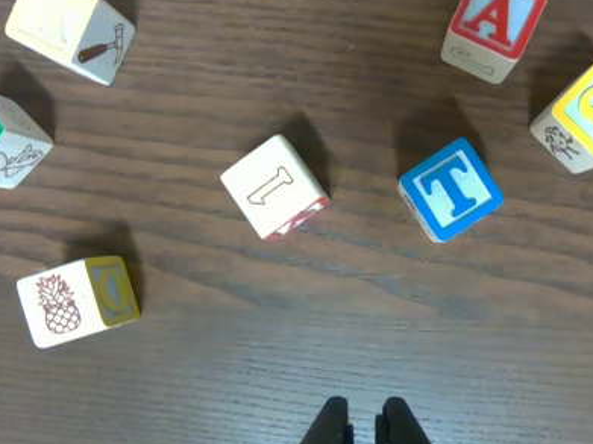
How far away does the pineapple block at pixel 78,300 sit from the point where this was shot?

19.6 cm

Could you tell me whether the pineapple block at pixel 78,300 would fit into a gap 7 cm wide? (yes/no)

Yes

